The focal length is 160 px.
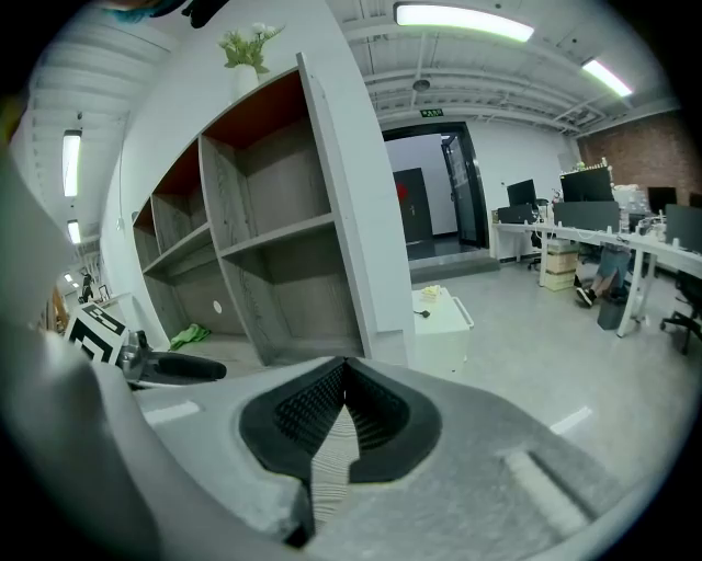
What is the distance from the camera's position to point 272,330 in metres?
0.389

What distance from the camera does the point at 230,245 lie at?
0.983ft

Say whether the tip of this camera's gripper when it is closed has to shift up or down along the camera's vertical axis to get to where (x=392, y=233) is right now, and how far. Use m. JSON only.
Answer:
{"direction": "up", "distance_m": 0.143}

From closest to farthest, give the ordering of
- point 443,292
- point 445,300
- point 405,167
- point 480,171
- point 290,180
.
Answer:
point 290,180 < point 445,300 < point 443,292 < point 480,171 < point 405,167

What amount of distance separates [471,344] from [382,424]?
146.3 centimetres

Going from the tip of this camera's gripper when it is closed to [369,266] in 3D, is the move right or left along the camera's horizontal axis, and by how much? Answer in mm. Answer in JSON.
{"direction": "right", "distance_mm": 49}

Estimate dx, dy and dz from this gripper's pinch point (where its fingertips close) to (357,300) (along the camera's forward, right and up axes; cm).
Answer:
(13.7, 1.8, 2.0)

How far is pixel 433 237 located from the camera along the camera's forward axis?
11.545ft

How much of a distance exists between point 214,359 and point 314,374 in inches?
20.51

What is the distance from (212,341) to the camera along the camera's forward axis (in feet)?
1.596

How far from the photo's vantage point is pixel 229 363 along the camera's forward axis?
0.364 m

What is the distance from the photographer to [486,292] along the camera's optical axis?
5.514ft

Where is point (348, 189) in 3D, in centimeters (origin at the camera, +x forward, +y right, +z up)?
(30.7, -0.2, 17.9)

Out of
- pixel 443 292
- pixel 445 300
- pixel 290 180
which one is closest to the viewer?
pixel 290 180

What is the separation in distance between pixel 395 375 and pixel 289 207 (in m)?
0.381

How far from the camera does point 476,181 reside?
2178 mm

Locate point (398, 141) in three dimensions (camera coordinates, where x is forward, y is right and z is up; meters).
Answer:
(2.903, 1.063, 2.958)

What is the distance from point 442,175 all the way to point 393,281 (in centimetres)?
392.6

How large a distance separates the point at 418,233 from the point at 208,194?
393.4cm

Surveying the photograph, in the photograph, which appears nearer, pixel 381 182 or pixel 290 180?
pixel 381 182

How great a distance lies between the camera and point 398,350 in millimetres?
316

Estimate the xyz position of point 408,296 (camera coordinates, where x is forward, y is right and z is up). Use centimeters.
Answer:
(35.4, 13.1, -4.0)

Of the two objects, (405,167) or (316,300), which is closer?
(316,300)

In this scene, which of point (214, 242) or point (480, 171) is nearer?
point (214, 242)

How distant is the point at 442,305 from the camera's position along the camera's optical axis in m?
0.755

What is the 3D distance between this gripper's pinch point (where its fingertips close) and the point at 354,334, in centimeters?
31.1

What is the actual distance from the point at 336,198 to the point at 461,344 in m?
0.753
